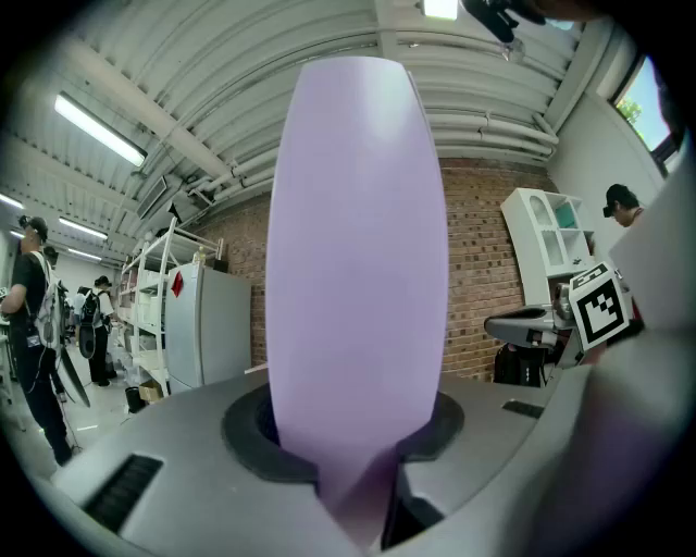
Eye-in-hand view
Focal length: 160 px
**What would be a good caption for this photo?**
A fisheye view of a busy workshop, with a pale purple panel standing in the foreground.

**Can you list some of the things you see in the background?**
People, a refrigerator, shelves, a white cabinet, ceiling lights

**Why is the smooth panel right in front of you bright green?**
It isn't green; the panel in front of me is light purple.

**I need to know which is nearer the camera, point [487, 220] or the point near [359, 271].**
the point near [359, 271]

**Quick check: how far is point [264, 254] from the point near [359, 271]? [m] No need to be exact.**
~1.7 meters

